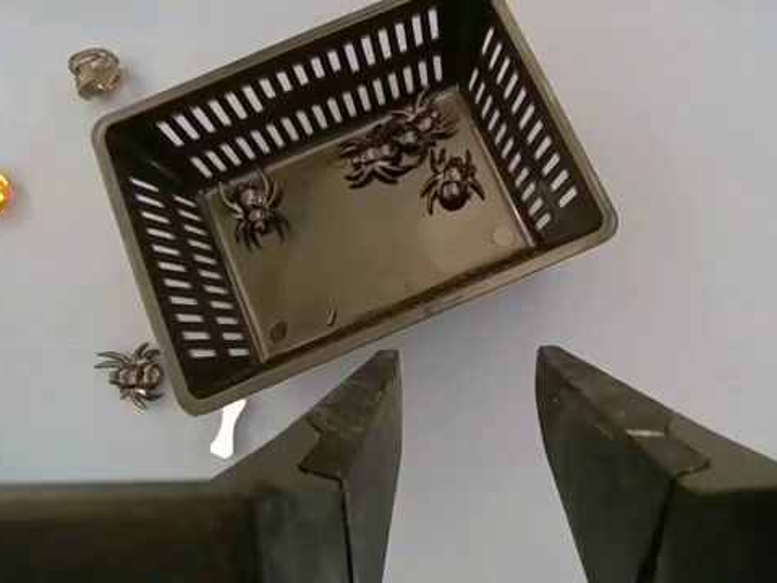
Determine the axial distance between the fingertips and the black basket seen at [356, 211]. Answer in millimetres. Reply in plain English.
To be level with the black basket, the gripper must still advance 134 millimetres.
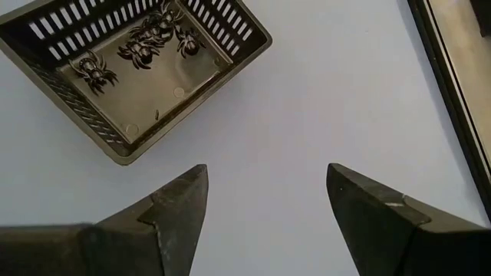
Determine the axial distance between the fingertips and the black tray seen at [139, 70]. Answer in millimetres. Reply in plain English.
To be level with the black tray seen at [139, 70], the gripper must still advance 131 millimetres.
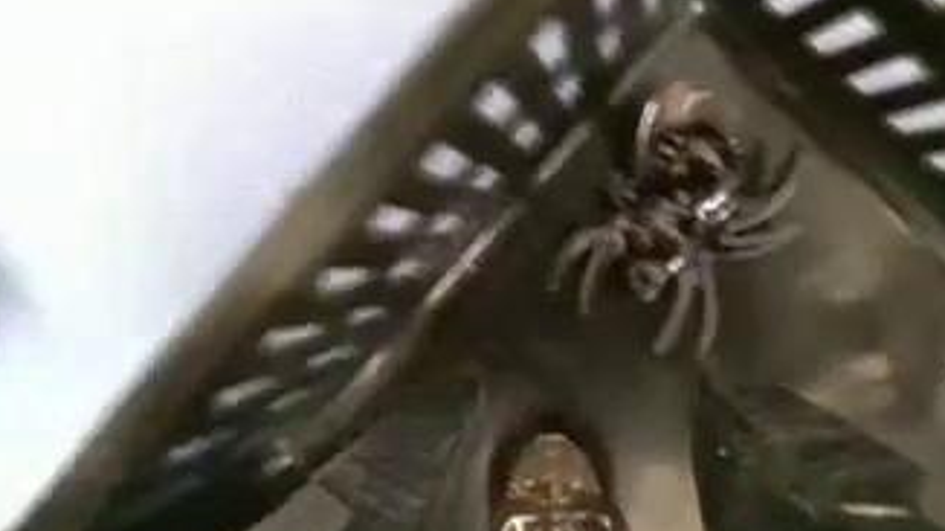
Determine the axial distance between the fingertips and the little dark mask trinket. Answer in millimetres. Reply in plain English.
To be level with the little dark mask trinket, the gripper must still advance 9 millimetres.
